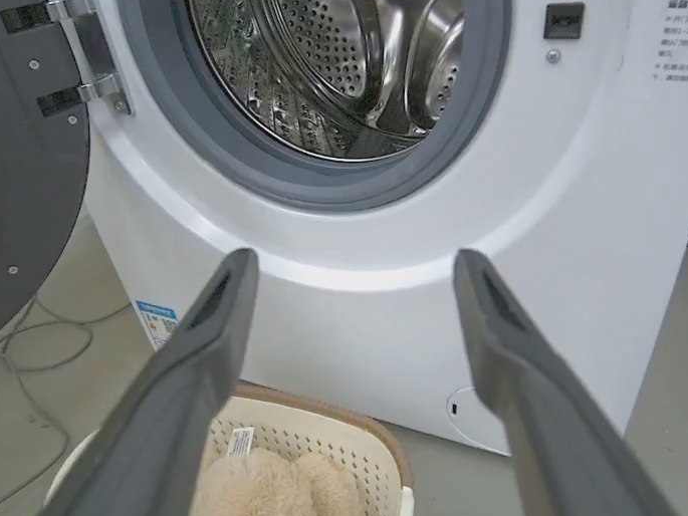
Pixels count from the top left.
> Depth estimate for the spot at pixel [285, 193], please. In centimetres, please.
48.1 cm
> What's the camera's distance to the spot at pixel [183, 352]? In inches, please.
3.3 in
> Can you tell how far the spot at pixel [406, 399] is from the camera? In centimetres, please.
56.7 cm
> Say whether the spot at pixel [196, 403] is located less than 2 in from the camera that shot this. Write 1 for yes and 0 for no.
0
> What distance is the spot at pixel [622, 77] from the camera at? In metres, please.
0.293 m
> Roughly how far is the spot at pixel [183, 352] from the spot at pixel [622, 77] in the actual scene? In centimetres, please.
31.3 cm
